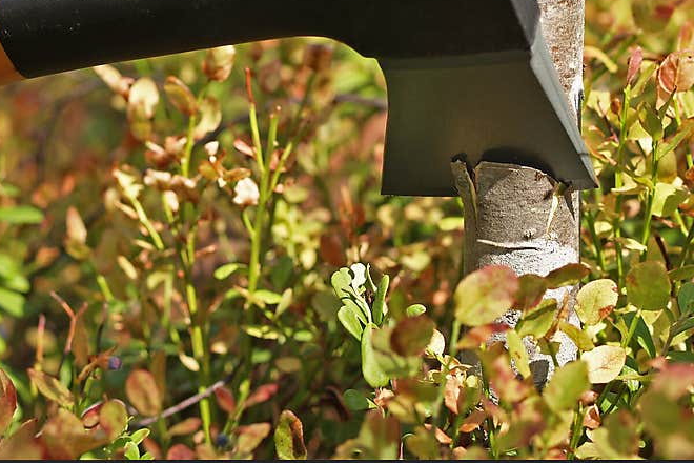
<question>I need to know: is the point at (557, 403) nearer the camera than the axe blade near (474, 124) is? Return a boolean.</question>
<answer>True</answer>
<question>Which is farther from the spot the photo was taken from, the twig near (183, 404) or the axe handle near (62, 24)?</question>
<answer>The twig</answer>
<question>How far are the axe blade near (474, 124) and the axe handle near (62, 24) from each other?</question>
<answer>12.9cm</answer>
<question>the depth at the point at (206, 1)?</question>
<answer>44.1cm</answer>
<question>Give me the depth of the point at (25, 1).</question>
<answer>45.8cm</answer>
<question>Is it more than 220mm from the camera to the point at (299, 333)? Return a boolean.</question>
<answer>True</answer>
